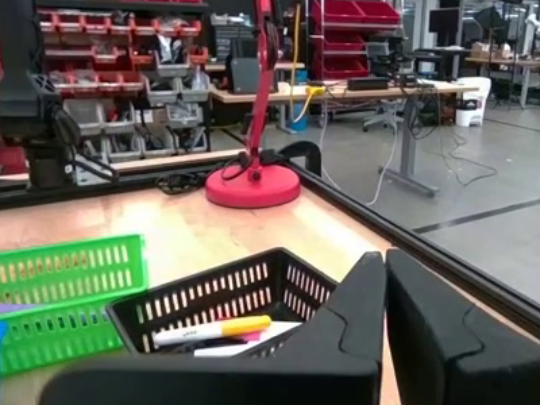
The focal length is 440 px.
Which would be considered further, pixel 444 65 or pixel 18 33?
pixel 444 65

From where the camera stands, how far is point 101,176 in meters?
0.727

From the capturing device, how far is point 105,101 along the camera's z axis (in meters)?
2.261

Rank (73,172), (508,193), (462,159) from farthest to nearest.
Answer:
(462,159) → (508,193) → (73,172)

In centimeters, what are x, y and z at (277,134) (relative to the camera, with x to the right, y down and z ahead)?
(9.4, -70.6, 457.1)

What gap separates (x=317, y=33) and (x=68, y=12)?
3307 millimetres

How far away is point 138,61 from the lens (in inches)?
89.20

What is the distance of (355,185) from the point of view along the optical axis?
312.6 centimetres

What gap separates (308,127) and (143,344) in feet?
15.041

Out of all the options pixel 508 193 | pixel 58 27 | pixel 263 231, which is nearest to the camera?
pixel 263 231

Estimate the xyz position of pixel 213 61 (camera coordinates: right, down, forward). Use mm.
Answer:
(-338, -882, 2799)

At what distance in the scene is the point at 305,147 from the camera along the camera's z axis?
83.6cm

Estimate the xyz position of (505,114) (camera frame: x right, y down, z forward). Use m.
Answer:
(2.867, -1.078, 4.964)

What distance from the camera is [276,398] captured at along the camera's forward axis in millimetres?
36

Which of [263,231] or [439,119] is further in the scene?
[439,119]

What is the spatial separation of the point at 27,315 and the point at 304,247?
28.2 cm

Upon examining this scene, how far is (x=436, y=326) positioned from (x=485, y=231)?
254.2 cm

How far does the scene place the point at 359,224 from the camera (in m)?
0.578

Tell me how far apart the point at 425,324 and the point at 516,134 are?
5074mm

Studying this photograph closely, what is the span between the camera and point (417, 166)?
346.1 centimetres

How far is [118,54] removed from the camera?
222.1 cm

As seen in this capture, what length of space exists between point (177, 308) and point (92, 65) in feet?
6.922

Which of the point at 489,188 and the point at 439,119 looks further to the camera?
the point at 439,119
